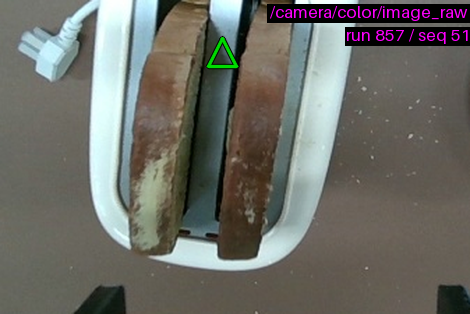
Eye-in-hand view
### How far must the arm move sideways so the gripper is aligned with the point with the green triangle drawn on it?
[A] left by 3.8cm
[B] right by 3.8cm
A

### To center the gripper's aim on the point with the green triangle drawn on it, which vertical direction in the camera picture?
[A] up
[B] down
A

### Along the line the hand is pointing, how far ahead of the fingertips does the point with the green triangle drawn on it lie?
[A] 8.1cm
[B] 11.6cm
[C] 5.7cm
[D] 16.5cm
B

